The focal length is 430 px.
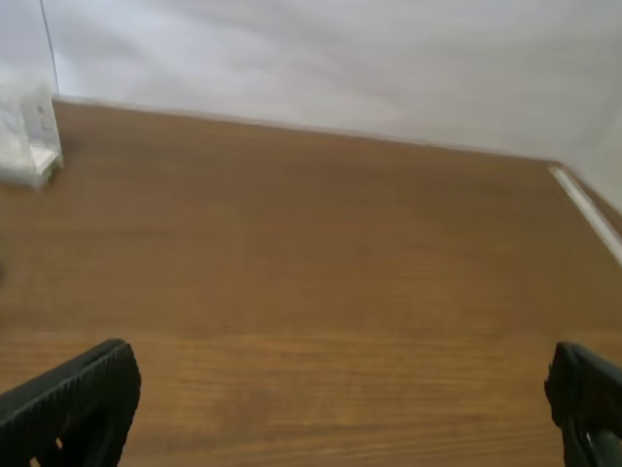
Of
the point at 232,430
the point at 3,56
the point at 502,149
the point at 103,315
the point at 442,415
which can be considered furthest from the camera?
the point at 502,149

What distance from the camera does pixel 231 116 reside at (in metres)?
0.607

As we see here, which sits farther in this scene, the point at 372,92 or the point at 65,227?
the point at 372,92

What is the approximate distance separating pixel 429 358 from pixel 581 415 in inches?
9.89

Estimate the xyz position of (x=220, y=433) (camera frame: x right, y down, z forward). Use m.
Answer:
(-0.053, 0.118, 0.252)

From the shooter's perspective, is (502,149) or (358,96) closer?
(358,96)

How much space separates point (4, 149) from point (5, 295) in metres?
0.162

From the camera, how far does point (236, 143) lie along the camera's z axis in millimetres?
556

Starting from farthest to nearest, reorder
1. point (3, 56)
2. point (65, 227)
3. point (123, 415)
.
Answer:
point (3, 56)
point (65, 227)
point (123, 415)

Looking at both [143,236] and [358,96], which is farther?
[358,96]

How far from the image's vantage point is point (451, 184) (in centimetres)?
56.5

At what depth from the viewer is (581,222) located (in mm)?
543

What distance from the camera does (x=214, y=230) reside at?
406 mm

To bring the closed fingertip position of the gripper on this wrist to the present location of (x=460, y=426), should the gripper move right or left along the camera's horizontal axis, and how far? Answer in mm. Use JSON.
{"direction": "right", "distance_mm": 94}

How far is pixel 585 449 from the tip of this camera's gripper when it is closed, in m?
0.052

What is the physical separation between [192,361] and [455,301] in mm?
230

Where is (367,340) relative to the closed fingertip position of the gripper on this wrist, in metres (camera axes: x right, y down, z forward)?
(0.037, 0.051, 0.227)

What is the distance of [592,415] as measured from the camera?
0.076 m

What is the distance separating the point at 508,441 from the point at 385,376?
0.091m

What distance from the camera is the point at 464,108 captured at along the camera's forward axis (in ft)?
2.054

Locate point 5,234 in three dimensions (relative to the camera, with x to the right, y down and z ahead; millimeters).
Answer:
(-246, 1, 359)

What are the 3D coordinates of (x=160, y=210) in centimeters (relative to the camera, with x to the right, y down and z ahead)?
(-14.4, -2.2, 41.7)

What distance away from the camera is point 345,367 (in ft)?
0.994

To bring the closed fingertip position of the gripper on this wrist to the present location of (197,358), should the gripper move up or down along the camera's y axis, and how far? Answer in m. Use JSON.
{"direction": "down", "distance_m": 0.053}

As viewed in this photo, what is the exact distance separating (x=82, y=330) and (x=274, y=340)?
0.129 meters

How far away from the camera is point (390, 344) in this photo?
326 millimetres

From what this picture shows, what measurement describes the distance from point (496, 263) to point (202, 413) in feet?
1.062
